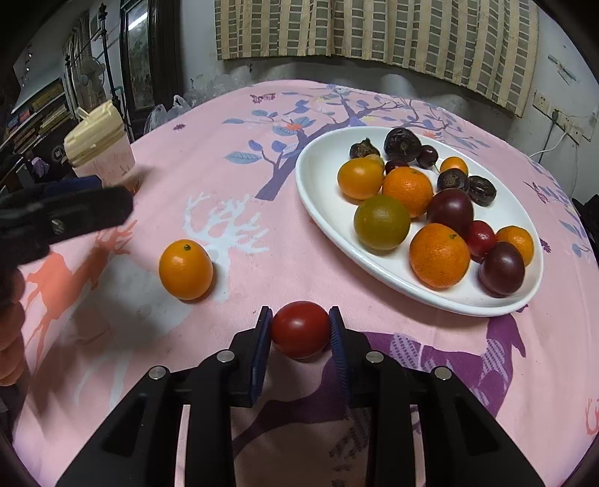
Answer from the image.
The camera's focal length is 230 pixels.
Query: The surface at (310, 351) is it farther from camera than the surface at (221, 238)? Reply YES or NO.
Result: NO.
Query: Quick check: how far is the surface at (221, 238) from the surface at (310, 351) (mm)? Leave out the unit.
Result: 114
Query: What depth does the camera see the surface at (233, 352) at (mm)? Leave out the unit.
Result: 80
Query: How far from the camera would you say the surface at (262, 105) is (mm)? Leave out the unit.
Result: 381
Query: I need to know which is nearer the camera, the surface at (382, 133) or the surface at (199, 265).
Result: surface at (199, 265)
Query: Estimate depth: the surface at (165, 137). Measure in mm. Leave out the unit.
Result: 313
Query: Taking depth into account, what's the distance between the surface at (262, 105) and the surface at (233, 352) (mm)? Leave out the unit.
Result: 450
